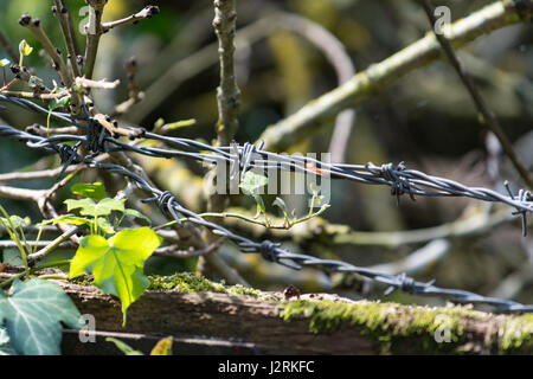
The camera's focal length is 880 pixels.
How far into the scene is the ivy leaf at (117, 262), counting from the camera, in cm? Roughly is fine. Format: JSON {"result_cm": 44}
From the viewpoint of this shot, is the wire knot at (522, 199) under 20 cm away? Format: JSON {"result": false}
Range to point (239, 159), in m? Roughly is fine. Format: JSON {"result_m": 0.47}
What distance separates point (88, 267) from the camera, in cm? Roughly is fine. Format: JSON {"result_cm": 43}
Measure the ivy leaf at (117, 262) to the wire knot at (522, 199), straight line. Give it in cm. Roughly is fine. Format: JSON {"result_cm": 21}
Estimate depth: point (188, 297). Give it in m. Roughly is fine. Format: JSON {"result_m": 0.45}
